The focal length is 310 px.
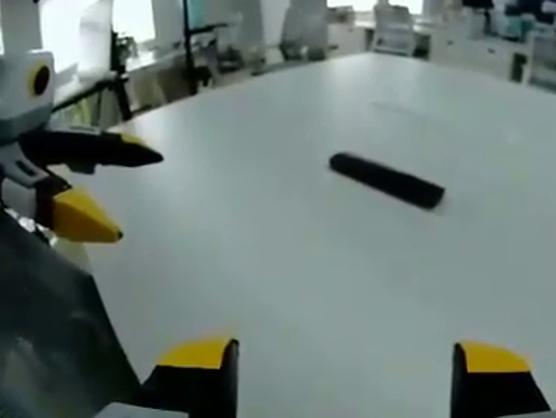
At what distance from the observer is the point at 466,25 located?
6.425ft

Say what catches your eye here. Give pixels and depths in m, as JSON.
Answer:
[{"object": "black remote", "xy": [385, 180], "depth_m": 0.348}]

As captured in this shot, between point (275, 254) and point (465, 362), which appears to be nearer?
point (465, 362)

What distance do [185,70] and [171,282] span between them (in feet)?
6.893

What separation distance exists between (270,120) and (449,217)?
37.8 centimetres

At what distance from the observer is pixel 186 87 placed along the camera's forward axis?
2.090m

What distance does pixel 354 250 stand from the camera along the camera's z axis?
0.916 feet

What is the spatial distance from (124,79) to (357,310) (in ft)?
3.193

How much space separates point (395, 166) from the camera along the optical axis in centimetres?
38.8

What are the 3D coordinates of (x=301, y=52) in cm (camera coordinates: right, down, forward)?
(13.6, -115.2, 210.1)

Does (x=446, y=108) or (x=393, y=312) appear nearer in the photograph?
(x=393, y=312)

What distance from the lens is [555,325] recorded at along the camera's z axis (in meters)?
0.165

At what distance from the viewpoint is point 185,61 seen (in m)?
1.958

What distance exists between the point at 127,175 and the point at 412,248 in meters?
0.425

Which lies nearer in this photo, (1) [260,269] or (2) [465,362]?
(2) [465,362]

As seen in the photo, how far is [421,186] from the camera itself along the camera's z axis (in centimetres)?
32.6

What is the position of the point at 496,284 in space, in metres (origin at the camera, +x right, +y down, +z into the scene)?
(0.184, 0.070, 0.216)

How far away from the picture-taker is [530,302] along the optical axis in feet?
0.627
